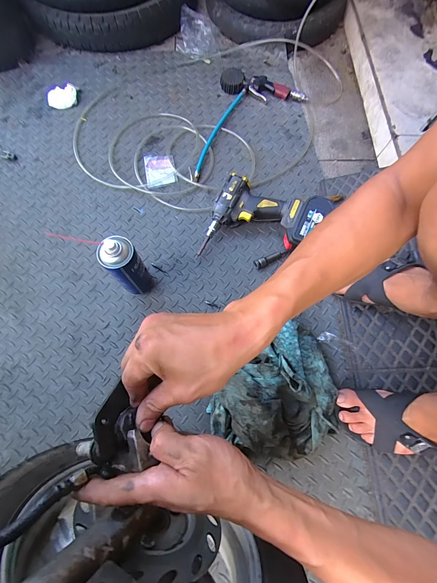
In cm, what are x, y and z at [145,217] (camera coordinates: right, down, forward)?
(-18.8, -18.9, 68.4)

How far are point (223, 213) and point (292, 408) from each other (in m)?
0.443

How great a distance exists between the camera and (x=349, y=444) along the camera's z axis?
0.533 metres

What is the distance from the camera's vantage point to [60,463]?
0.368 metres

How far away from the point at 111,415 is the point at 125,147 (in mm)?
745

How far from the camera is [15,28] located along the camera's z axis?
79.2 cm

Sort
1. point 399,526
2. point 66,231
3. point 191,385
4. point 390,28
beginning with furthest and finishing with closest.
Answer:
1. point 390,28
2. point 66,231
3. point 399,526
4. point 191,385

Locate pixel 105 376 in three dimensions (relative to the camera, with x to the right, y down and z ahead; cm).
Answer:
(-23.7, 17.7, 55.5)

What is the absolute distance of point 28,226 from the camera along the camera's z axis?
2.172 ft

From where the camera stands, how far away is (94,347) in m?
0.575

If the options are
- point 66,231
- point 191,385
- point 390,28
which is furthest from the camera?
point 390,28

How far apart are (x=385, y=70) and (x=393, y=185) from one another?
0.776 m

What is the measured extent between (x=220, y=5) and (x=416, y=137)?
0.762 meters

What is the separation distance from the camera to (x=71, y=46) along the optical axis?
86.9 centimetres

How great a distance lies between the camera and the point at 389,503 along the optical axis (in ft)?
1.617

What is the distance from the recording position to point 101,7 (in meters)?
0.796

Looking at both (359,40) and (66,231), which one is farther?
(359,40)

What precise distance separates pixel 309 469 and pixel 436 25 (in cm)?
135.8

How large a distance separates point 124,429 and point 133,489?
0.156 feet

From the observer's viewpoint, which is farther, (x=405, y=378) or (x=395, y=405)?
(x=405, y=378)

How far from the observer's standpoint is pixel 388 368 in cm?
55.2

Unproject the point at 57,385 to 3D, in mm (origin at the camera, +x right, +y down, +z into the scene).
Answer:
(-333, 194, 548)

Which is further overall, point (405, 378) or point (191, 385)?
point (405, 378)
